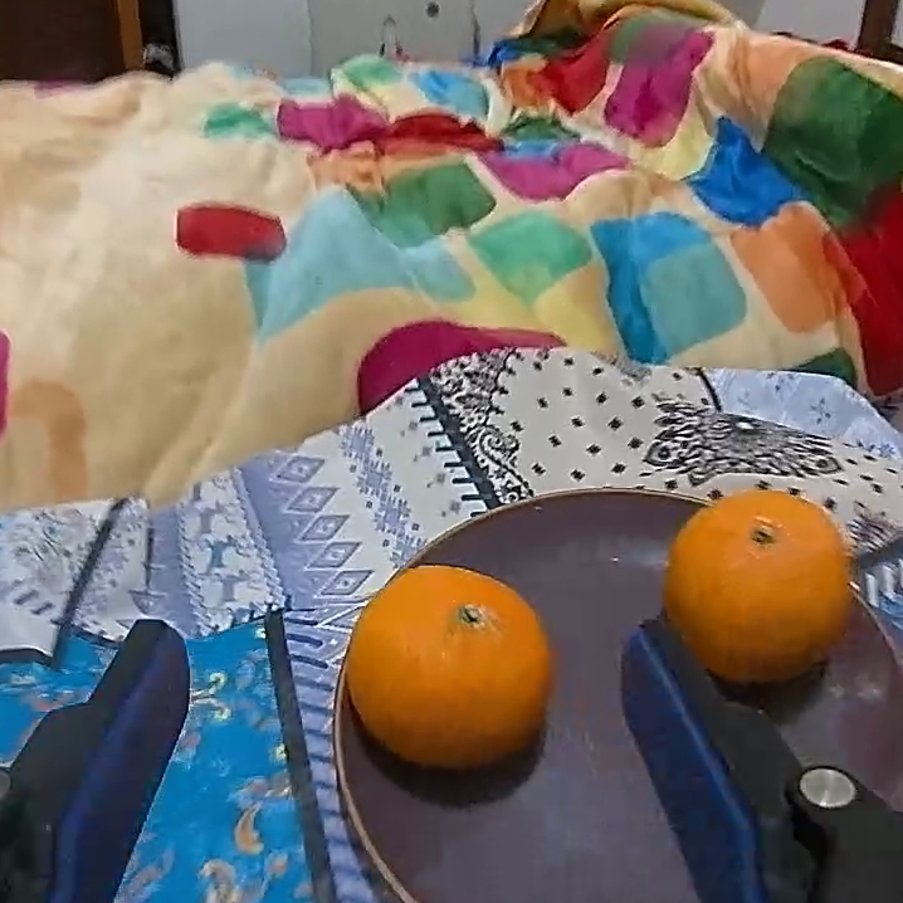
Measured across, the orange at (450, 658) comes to 0.06 m.
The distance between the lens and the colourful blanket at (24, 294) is 0.48 m.
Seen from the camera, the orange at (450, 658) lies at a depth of 0.21 m.
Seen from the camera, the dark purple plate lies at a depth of 0.20 m.
